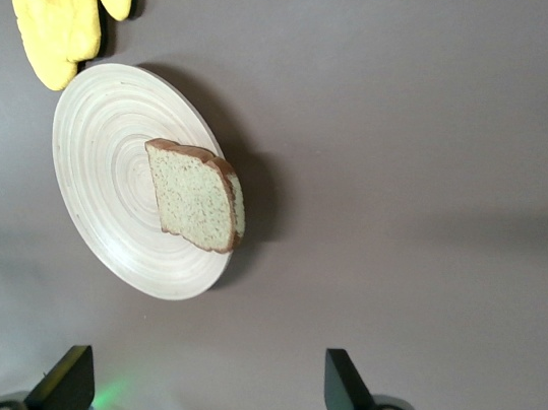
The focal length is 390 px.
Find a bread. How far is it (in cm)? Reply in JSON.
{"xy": [198, 192], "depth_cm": 39.5}
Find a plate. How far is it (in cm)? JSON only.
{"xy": [117, 106], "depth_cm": 45.5}
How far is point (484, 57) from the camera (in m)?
0.276
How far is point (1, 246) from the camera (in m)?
0.839
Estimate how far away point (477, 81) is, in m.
0.283
